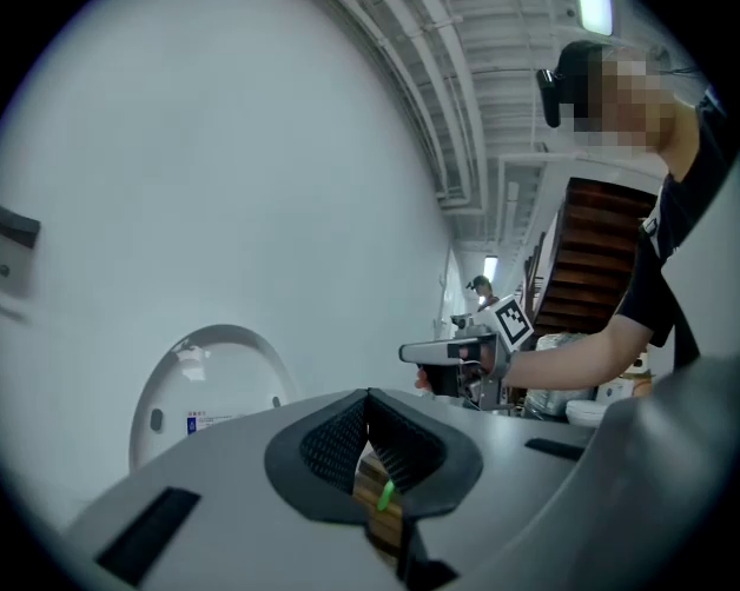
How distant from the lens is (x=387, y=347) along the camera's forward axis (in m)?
1.072

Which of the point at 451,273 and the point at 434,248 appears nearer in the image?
the point at 434,248

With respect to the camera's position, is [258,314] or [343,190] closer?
[258,314]

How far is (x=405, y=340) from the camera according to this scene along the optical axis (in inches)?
52.05

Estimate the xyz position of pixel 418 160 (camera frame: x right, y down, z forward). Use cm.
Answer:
(41.4, -115.0, 128.1)

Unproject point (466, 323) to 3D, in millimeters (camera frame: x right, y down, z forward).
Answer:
(158, 45, 270)

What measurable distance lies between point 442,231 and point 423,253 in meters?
0.794

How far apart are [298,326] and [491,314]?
0.525 meters

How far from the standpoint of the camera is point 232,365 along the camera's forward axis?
0.309 m

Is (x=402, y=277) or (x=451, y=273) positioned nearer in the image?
(x=402, y=277)

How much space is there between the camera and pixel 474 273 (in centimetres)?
374.7

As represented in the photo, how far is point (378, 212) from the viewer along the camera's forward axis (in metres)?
0.865

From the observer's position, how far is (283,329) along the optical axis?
1.647 ft

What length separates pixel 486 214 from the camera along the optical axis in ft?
5.962

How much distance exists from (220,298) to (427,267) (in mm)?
1554

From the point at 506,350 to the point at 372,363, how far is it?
82.9 cm

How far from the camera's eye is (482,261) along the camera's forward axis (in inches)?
120.63
